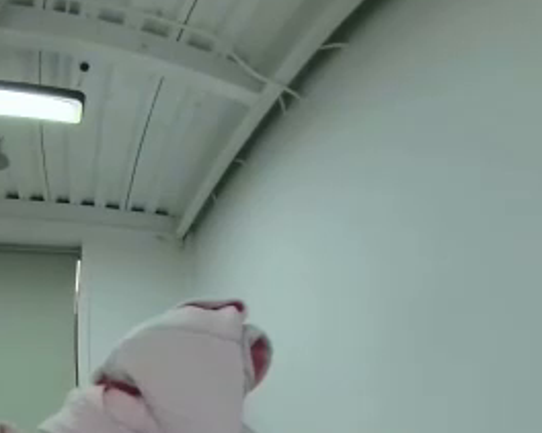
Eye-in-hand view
1. how far away is point x=103, y=91 from the camera in this shot
194 cm
2. how far away is point x=304, y=97 from the camera in this shot
181 cm
3. how far away is point x=76, y=255 from the camera in this shot
287 cm
